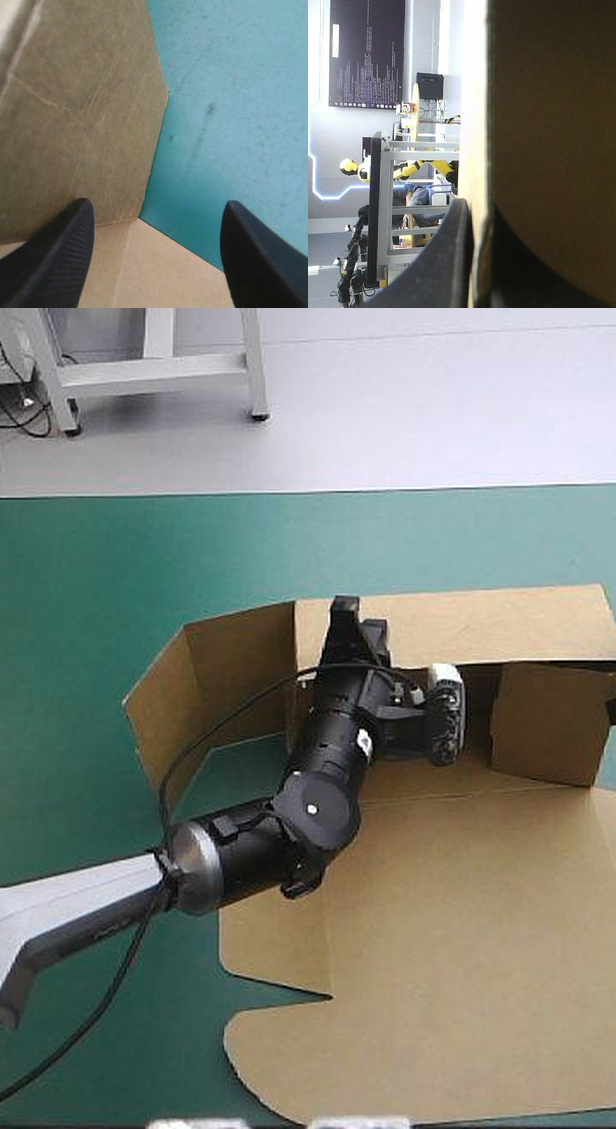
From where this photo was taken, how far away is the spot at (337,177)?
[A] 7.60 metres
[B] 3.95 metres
B
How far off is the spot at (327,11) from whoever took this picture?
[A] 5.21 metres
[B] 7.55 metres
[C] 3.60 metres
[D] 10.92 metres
C
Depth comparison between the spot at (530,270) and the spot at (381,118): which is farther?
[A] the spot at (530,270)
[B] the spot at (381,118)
B
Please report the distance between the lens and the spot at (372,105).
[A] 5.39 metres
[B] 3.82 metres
B
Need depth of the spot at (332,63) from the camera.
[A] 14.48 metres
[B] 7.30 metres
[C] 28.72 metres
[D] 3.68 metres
D
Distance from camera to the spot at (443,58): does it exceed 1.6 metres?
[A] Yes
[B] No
A
